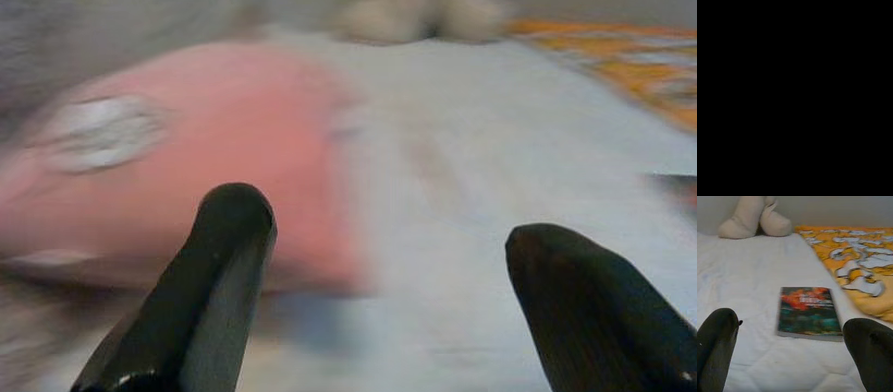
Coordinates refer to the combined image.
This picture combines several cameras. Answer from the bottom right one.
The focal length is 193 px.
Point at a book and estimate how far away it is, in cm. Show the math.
Location: (807, 311)
Opposite edges: (779, 310), (837, 314)
Size in the image = √((837 − 779)² + (314 − 310)²) = 58 px
Real size ≈ 13.4 cm
Distance from the camera = focal length × real size / size in the image = 193 × 13.4 / 58 = 44.6 cm
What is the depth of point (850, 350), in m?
0.099
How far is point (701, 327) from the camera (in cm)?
8.3
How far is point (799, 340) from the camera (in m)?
0.383
